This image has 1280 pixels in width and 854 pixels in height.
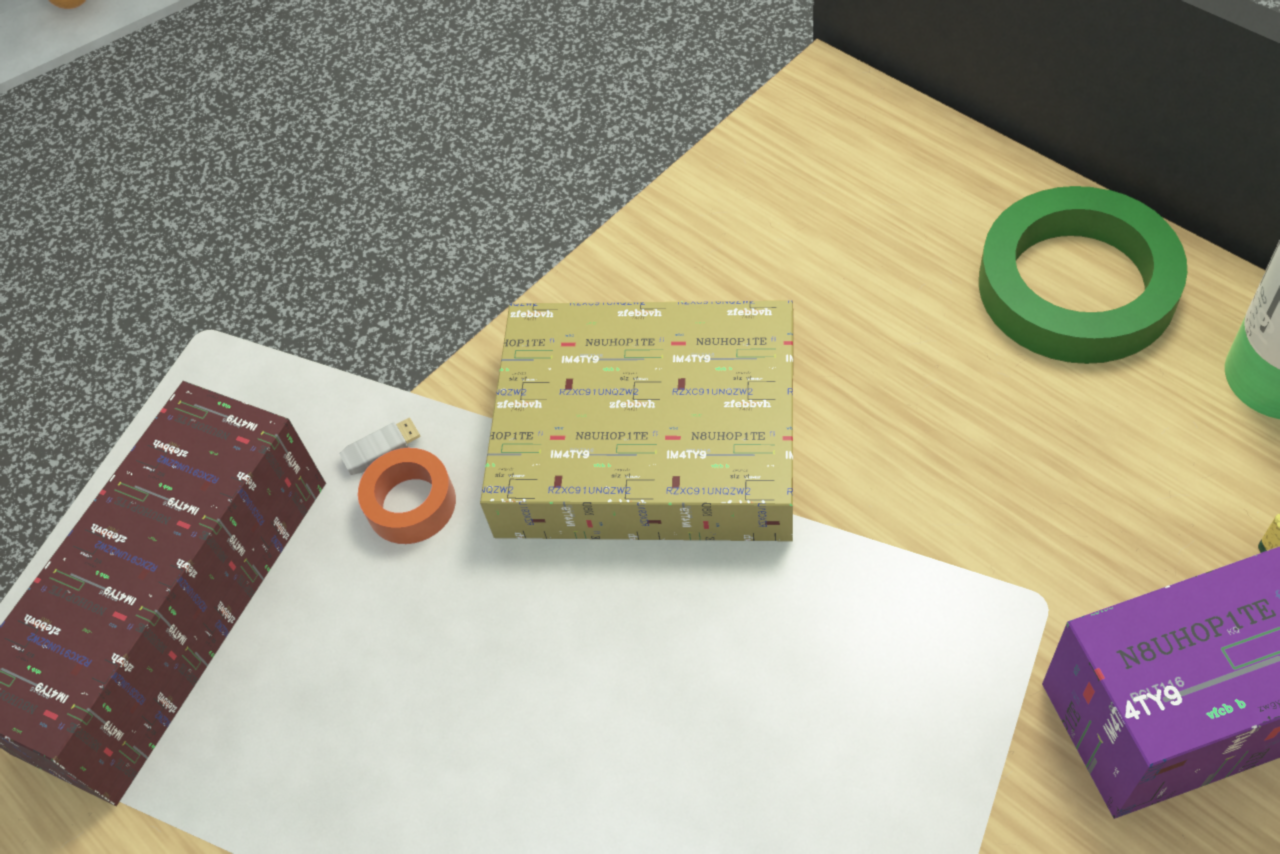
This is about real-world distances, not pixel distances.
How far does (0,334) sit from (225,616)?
4.139ft

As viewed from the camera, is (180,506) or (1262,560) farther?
(180,506)

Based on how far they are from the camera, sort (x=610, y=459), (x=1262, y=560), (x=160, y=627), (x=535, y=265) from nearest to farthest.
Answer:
(x=1262, y=560), (x=160, y=627), (x=610, y=459), (x=535, y=265)

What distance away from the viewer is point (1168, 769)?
0.564 metres

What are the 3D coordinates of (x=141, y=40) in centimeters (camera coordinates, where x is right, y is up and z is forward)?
(-77.5, 60.1, 206.9)

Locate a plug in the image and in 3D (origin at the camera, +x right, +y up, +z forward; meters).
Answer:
[378,445], at (-0.148, -0.010, 0.753)

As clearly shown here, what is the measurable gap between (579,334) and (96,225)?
1.352 metres

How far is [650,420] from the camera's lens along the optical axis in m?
0.706

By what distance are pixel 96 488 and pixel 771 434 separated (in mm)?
389

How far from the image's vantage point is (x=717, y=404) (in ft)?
2.322

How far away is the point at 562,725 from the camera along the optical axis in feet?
2.168

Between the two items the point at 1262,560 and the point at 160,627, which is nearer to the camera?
the point at 1262,560

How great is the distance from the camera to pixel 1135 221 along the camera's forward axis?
0.768 m

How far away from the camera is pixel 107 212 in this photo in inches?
73.69

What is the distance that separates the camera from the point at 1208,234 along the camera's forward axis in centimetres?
79.5

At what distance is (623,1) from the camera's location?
2008 millimetres

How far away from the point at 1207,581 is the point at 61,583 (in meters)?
0.540

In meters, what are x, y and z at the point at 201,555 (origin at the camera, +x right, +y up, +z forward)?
(-0.218, -0.064, 0.661)
